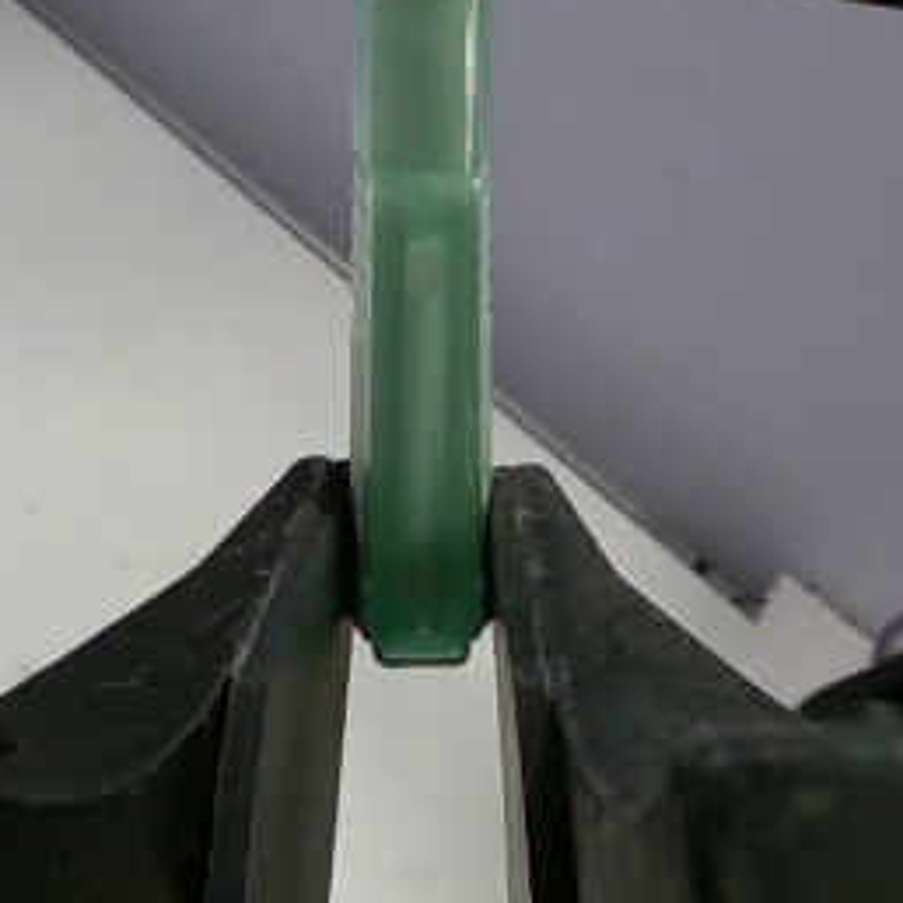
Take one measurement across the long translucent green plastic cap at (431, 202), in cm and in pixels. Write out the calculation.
Physical size ≈ 1.1 cm
Edge pixels: (356, 202), (486, 203)
Apparent size = √((486 - 356)² + (203 - 202)²) = 130 px
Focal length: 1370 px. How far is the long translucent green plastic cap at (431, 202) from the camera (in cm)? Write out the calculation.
Distance = focal length · physical size / apparent size = 1370 · 1.1 / 130 = 11.6 cm
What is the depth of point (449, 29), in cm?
11.9
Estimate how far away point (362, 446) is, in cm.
12.5
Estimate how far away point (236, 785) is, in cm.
6.3
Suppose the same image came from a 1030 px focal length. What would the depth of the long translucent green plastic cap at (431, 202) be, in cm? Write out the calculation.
Distance = focal length · physical size / apparent size = 1030 · 1.1 / 130 = 8.7 cm
